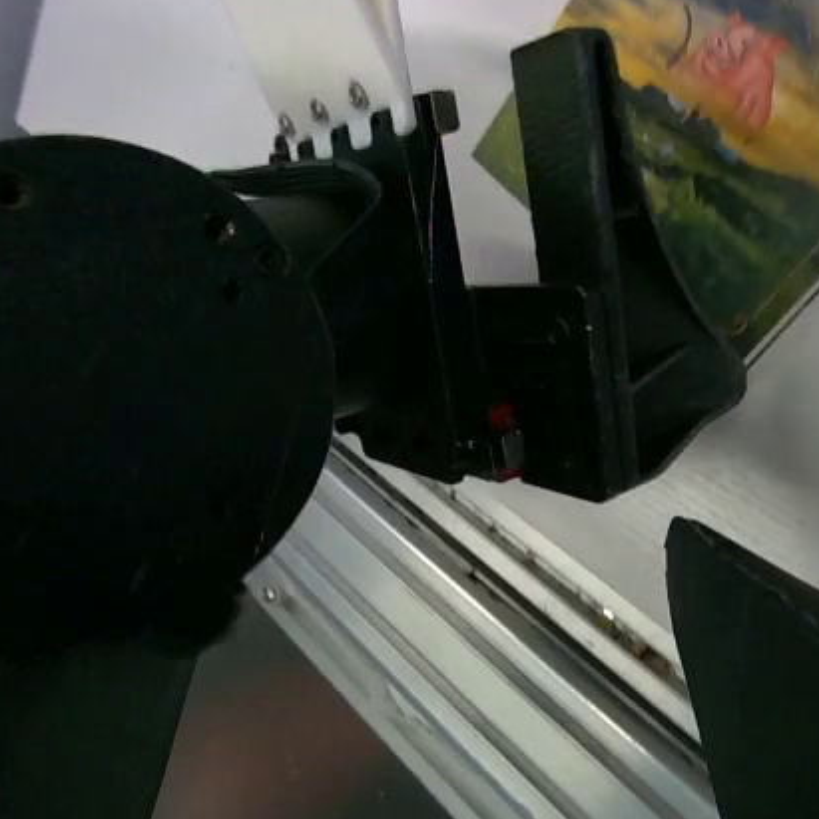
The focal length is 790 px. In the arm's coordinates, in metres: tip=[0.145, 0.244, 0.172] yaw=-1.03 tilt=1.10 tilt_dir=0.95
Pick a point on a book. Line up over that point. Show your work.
Book: pixel (800, 86)
Where the gripper would land: (436, 544)
Gap right in the image ≈ 0.036 m
Gap up in the image ≈ 0.134 m
Image right, in the arm's axes = (cos(yaw), sin(yaw)) = (cos(-1.03), sin(-1.03)) = (0.515, -0.857)
Image up, in the arm's axes = (-sin(yaw), cos(yaw)) = (0.857, 0.515)
Move = gap right × image right + gap up × image up = 0.036 × (0.515, -0.857) + 0.134 × (0.857, 0.515) = (0.133, 0.038) m
New position = tip + move = (0.145, 0.244) + (0.133, 0.038) = (0.278, 0.282) m
Distance to move = √(0.133² + 0.038²) = 0.138 m
Lined up before moving (within 0.02 m)? 0.138 ≥ 0.02, so no
